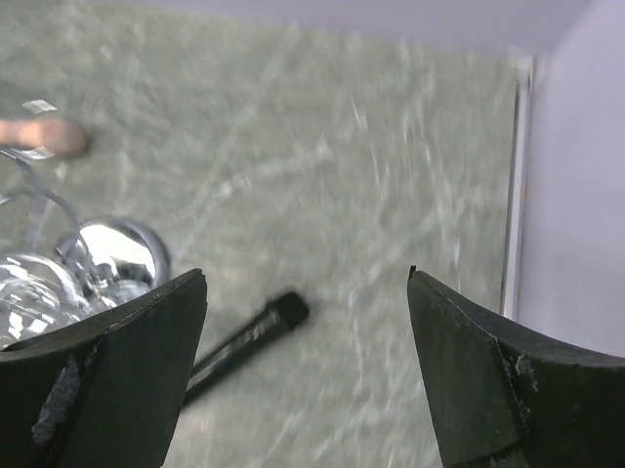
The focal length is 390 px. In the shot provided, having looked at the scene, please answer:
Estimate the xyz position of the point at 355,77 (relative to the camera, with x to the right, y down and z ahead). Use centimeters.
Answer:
(5.2, -22.1, 54.7)

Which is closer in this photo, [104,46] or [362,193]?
[362,193]

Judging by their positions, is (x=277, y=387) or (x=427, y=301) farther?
(x=277, y=387)

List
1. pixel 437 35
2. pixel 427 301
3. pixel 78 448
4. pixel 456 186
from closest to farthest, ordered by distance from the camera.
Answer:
1. pixel 78 448
2. pixel 427 301
3. pixel 456 186
4. pixel 437 35

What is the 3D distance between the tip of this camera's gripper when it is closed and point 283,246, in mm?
344

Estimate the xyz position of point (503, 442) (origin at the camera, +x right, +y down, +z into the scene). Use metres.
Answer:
(0.035, 0.040, 0.072)

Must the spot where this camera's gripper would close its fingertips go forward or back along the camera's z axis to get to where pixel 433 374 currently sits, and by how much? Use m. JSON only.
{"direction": "back", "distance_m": 0.035}

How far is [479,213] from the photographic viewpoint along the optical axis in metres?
0.496

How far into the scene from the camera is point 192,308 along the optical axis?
0.133 m

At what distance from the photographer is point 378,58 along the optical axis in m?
0.554

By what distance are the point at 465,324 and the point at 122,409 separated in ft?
0.269

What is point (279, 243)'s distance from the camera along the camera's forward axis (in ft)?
1.615

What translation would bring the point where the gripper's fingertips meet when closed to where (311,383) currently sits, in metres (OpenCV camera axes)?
(-0.005, 0.160, 0.301)

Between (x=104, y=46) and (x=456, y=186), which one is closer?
(x=456, y=186)

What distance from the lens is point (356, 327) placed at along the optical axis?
1.524 feet

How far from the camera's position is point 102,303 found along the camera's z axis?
18.22 inches

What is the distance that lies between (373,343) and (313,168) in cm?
23.8

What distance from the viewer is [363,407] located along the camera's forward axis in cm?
44.3

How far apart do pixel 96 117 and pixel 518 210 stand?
0.594m

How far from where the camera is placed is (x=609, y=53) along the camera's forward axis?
39.8 centimetres

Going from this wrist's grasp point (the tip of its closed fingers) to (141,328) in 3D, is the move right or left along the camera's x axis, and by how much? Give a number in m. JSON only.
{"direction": "left", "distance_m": 0.039}

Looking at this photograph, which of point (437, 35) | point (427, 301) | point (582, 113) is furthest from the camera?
point (437, 35)

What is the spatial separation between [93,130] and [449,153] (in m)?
0.497

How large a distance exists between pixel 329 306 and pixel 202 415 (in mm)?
195

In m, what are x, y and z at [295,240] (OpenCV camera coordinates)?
(-0.031, 0.011, 0.492)

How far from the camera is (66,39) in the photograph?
57.6cm

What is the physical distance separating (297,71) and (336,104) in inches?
3.09
